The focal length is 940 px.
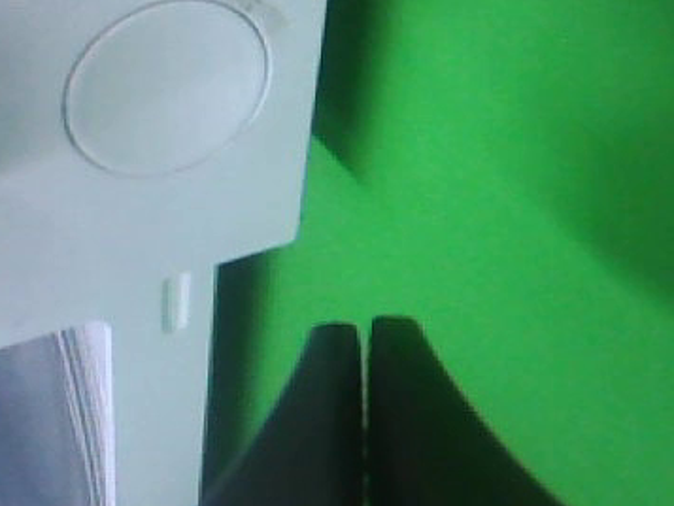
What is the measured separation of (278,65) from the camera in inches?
6.00

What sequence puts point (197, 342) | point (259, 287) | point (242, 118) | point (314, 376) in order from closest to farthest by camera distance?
point (314, 376), point (242, 118), point (197, 342), point (259, 287)

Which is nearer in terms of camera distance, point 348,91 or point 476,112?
point 476,112

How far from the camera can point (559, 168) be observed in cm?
13.9

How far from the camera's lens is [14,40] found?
0.129 m

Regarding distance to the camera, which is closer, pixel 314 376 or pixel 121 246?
pixel 314 376

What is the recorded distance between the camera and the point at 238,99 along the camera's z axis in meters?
0.153

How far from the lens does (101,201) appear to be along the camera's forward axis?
0.510ft

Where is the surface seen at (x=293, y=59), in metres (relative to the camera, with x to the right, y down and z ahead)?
(-0.007, -0.032, 0.153)

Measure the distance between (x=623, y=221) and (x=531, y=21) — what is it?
31mm

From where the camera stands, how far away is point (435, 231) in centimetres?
17.3

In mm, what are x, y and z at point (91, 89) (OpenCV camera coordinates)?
(-37, -24, 139)

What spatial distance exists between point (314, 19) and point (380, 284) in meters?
0.066

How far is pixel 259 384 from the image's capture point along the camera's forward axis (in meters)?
0.274

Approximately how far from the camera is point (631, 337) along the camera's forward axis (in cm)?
13.7

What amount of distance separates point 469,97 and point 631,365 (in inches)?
1.90

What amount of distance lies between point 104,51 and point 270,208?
0.051m

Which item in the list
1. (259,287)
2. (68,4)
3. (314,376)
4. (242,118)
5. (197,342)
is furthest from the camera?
(259,287)

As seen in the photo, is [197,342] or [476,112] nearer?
[476,112]

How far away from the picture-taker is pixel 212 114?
15.2 cm

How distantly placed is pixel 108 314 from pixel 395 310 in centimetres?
5.7

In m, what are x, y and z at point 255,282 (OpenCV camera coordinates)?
(-0.022, 0.008, 0.256)

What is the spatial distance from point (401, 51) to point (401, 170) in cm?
2.3
